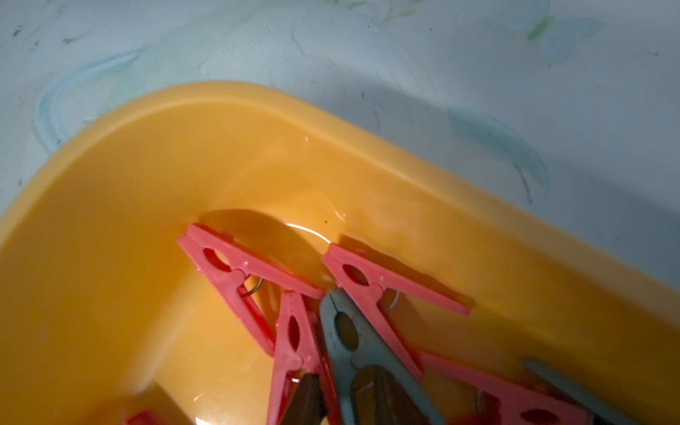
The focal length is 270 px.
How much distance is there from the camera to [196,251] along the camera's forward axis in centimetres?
10.5

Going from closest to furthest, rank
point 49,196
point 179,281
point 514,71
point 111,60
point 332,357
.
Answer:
1. point 49,196
2. point 332,357
3. point 179,281
4. point 514,71
5. point 111,60

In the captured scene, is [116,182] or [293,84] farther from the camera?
[293,84]

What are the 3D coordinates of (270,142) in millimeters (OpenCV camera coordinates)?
(-19, -18, 77)

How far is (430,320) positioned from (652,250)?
0.10 metres

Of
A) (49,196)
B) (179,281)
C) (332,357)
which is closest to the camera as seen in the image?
(49,196)

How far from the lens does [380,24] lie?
6.06 inches

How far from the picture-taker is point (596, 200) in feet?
0.38

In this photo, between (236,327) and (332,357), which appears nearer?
(332,357)

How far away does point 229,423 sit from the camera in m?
0.11

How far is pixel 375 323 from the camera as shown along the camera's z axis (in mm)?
97

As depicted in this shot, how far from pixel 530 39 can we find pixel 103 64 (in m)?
0.24

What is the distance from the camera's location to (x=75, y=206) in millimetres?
72

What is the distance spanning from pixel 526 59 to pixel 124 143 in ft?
0.57

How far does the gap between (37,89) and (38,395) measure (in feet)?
0.58

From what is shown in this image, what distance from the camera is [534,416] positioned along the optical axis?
86 millimetres

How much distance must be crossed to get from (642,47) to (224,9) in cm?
22.1

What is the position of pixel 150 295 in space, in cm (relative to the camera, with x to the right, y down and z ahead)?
(-7.6, 3.1, 10.5)

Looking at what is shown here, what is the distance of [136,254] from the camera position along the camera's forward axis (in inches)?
3.68

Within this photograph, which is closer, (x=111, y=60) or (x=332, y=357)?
(x=332, y=357)

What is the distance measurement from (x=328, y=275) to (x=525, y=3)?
167mm

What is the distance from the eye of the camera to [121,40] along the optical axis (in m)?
0.17

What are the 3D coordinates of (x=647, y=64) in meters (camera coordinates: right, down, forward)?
(0.145, -0.065, 0.131)
